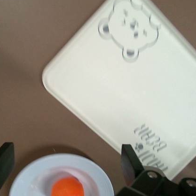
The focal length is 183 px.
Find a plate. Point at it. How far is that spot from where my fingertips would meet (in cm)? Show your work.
Where the fingertips would meet: at (68, 154), depth ≈ 16.4 cm
Plate: at (31, 179), depth ≈ 37.6 cm
Forward = object depth - fingertip depth = 37.6 - 16.4 = 21.2 cm
Right of the fingertips ≈ -8.9 cm
Down from the fingertips ≈ 13.3 cm
Total distance = √(forward² + right² + down²) = √(21.2² + (-8.9)² + 13.3²) = 26.6 cm
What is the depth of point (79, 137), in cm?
39.6
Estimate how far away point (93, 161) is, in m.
0.406
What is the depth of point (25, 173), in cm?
37.0
